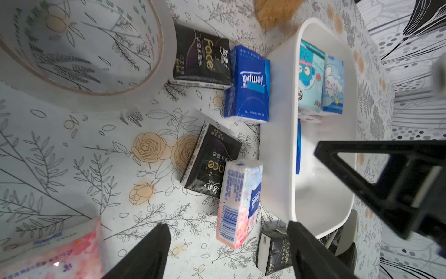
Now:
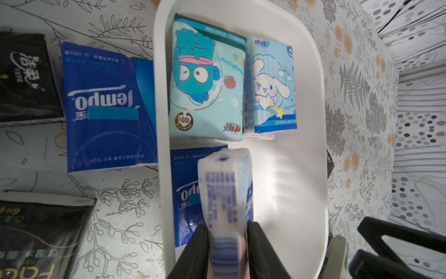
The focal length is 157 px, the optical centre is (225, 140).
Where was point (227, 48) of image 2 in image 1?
[318, 58]
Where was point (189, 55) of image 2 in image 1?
[302, 59]
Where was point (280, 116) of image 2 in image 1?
[336, 103]
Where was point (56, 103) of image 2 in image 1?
[231, 77]
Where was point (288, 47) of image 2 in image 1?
[342, 62]
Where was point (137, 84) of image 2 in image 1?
[265, 72]
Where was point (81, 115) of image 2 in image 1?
[244, 85]
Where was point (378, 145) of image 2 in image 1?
hidden
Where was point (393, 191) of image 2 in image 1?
hidden
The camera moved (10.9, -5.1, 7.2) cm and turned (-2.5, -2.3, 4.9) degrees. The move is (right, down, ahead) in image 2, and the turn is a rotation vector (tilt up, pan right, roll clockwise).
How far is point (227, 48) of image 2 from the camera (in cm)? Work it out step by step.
Same point in image 1: (318, 58)
Lens distortion: small, but non-square pixels can throw off triangulation
Estimated depth ~ 10.9 cm
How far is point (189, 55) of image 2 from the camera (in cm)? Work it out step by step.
Same point in image 1: (302, 59)
Lens distortion: small, but non-square pixels can throw off triangulation
Estimated depth ~ 9.9 cm
